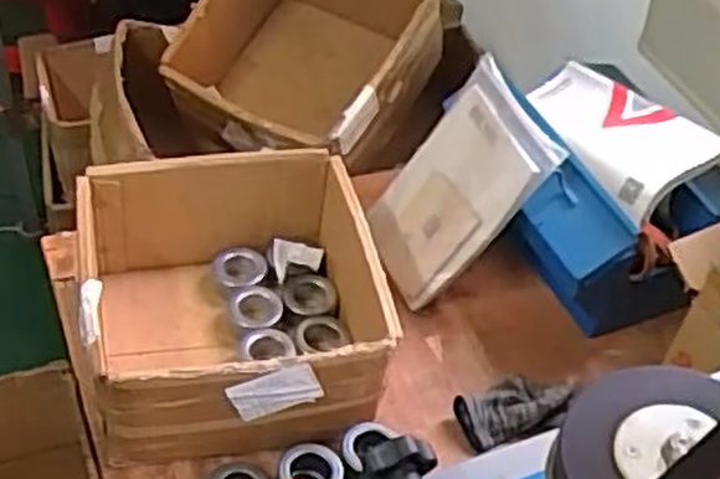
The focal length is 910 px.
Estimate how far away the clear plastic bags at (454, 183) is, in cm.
117.9
